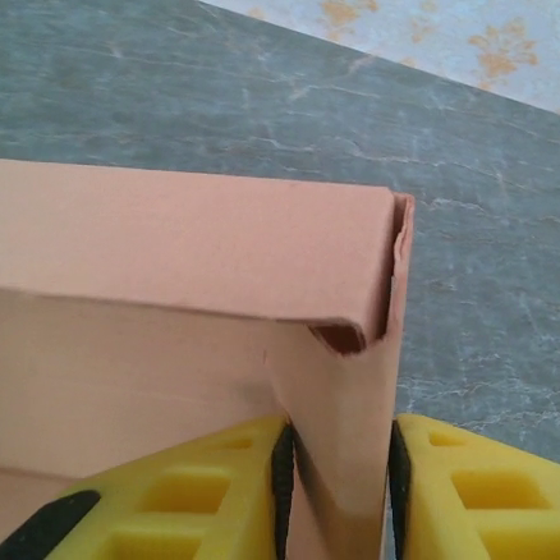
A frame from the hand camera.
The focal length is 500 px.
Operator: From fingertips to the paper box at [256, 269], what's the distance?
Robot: Approx. 4.1 cm.
